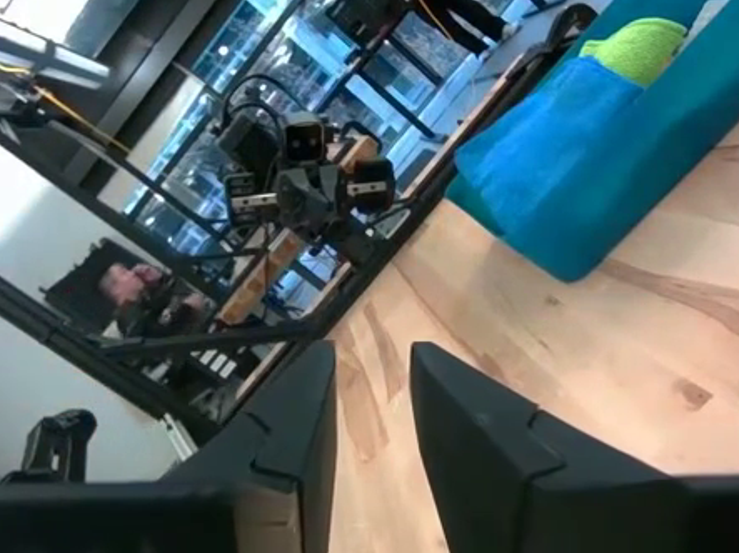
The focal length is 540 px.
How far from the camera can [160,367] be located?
2.614 ft

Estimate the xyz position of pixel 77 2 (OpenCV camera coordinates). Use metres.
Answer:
(-1.763, -1.658, 3.134)

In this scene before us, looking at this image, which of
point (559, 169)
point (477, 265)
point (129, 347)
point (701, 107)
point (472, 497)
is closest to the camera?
point (472, 497)

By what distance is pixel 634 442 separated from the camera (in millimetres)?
280

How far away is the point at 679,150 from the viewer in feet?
1.20

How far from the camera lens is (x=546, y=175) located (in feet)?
1.37

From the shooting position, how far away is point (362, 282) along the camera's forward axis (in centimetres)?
78.3

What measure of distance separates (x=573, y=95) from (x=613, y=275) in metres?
0.15

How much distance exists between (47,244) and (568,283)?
3502 millimetres

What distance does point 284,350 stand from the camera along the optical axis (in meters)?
0.82

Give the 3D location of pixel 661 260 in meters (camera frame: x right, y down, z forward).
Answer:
(0.180, -0.010, 0.346)

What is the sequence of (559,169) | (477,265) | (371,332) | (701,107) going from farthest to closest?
(371,332)
(477,265)
(559,169)
(701,107)

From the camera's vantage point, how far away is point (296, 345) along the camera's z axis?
2.611 feet

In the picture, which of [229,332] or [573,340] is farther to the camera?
[229,332]

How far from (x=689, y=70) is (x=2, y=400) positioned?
442.0cm

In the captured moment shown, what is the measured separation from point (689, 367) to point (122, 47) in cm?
400.3

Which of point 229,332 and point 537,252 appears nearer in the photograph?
point 537,252

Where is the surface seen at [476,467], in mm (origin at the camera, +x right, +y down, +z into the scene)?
(15, 26, 76)

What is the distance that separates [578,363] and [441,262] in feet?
0.95

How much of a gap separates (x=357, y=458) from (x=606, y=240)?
275 mm

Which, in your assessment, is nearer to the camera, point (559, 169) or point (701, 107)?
point (701, 107)

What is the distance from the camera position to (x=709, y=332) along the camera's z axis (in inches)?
11.31

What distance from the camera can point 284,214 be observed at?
0.57 meters
